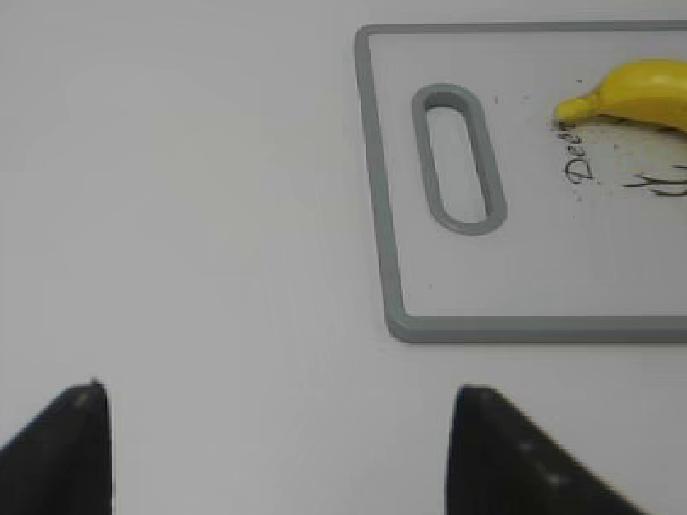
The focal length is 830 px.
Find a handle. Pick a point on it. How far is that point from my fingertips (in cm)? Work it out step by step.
Where the fingertips would meet: pixel (279, 454), depth ≈ 12.0 cm
Handle: pixel (436, 96), depth ≈ 48.0 cm
Forward = object depth - fingertip depth = 48.0 - 12.0 = 36.0 cm
Right of the fingertips ≈ 9.7 cm
Down from the fingertips ≈ -10.9 cm
Total distance = sqrt(forward^2 + right^2 + down^2) = sqrt(36.0^2 + 9.7^2 + (-10.9)^2) = 38.8 cm
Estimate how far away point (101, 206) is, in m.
0.435
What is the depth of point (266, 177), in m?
0.447
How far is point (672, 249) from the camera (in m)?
0.409
